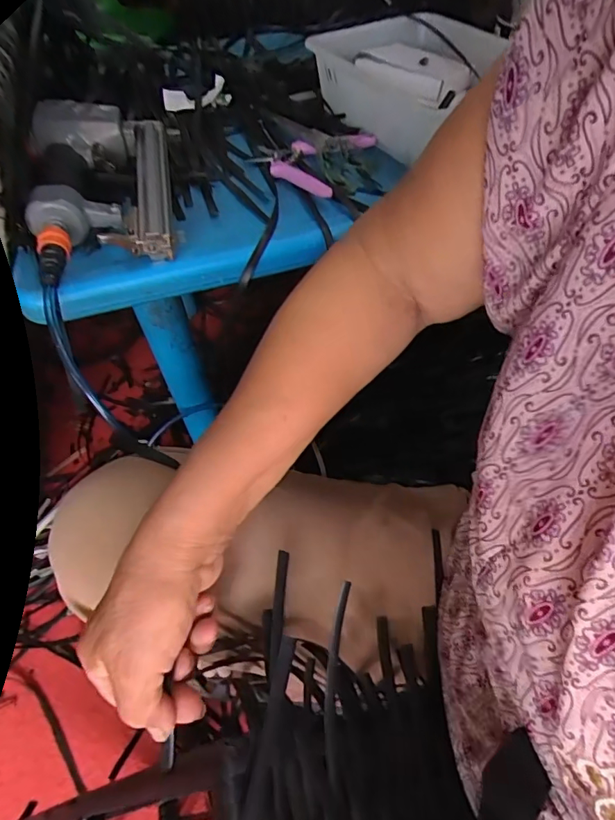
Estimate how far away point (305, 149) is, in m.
0.564
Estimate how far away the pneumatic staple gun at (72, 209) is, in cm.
50.1
